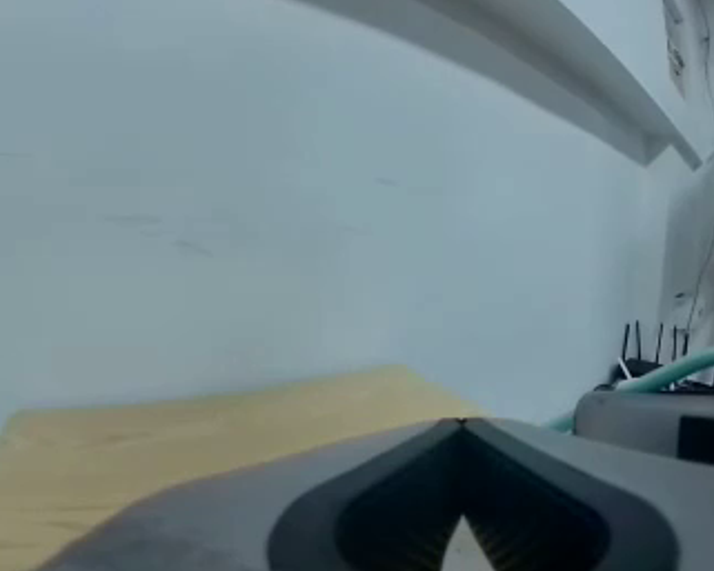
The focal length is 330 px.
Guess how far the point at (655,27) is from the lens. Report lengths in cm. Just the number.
65.2

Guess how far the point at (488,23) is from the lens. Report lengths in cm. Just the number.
54.6

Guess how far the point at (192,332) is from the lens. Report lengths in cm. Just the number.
44.4

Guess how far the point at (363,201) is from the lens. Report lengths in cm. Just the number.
51.5

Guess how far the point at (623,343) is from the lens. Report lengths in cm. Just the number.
113.0

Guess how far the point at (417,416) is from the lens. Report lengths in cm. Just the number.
42.3

